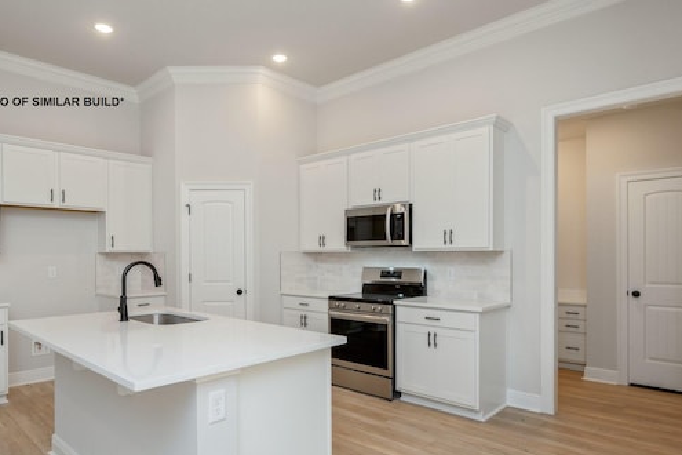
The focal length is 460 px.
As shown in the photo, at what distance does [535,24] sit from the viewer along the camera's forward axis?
3.92 metres

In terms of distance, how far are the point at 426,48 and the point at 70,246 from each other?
412cm

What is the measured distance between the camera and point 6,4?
342 cm

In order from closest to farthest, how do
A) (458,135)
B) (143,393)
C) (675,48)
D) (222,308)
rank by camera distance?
1. (143,393)
2. (675,48)
3. (458,135)
4. (222,308)

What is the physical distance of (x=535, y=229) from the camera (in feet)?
12.7

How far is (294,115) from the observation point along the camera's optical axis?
534cm

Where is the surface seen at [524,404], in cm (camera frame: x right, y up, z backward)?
(150, -146, -385)

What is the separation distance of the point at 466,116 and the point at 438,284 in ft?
5.10

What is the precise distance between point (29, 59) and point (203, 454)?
450 centimetres

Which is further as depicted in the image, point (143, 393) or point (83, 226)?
point (83, 226)

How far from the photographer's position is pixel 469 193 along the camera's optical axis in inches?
154

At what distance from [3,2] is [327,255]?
369cm

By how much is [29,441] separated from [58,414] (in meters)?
0.50

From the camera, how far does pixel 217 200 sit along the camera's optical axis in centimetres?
479

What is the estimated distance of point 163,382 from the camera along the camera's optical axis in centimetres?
148

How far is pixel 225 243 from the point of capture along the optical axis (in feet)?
15.7

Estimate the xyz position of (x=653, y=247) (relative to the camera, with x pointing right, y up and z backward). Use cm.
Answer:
(299, -20, -468)

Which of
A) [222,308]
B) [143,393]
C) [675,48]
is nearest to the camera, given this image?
[143,393]

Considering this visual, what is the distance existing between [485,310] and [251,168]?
108 inches

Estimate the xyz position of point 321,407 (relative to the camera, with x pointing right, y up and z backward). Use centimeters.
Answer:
(-10, -88, -222)

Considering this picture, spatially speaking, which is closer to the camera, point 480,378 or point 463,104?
point 480,378

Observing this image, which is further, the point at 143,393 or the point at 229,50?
the point at 229,50

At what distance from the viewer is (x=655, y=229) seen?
4682 millimetres
